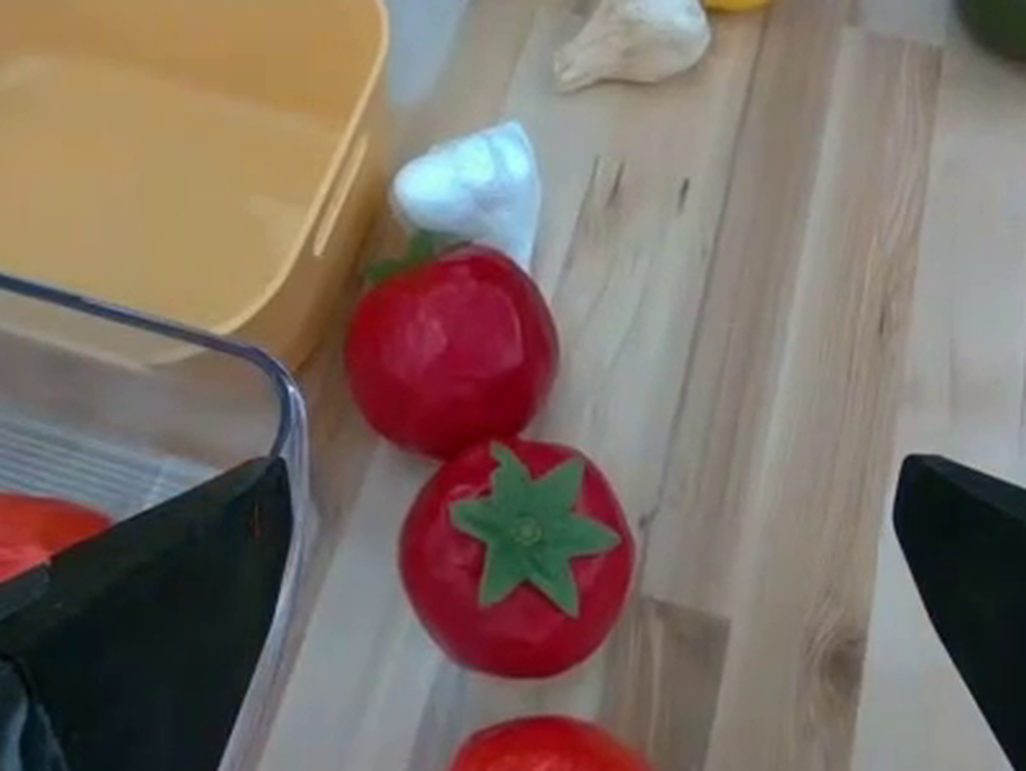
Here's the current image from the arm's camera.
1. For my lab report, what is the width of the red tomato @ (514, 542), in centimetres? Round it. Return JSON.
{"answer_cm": 6}
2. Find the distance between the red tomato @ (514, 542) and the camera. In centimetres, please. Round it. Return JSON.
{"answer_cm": 22}
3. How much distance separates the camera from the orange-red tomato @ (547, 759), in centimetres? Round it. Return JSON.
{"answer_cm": 21}
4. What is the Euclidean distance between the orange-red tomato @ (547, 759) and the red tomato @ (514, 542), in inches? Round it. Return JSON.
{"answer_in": 2}
